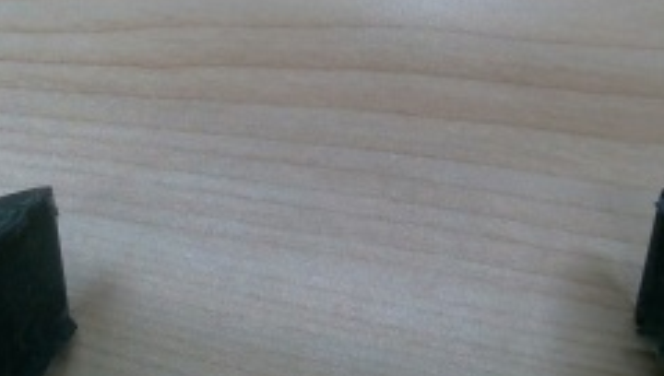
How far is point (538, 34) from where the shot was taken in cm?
12.0

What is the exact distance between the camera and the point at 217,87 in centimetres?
11.3

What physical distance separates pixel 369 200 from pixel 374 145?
11 millimetres

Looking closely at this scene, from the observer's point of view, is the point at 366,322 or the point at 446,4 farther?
the point at 446,4

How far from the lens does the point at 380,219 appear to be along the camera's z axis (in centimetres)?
10.2

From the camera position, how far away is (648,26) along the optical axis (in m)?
0.121

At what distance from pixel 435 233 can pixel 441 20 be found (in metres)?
0.045

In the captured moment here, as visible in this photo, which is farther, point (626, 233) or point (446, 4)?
point (446, 4)

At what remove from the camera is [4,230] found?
0.067 metres

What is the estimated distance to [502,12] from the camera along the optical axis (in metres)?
0.122

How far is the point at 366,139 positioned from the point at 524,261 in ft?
0.110

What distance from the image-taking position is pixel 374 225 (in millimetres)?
102

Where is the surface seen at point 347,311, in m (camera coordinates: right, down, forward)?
(0.002, 0.019, 0.096)

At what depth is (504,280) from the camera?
3.87 inches

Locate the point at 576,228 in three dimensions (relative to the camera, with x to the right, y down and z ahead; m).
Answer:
(0.041, 0.007, 0.102)

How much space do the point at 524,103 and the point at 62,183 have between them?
8.5cm

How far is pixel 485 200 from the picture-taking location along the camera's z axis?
10.4 cm

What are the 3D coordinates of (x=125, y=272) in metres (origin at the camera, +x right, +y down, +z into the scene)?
(-0.034, 0.014, 0.097)

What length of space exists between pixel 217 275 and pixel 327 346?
2.1 cm

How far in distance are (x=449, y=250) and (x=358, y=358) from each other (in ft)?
0.076

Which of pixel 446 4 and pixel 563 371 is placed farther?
pixel 446 4
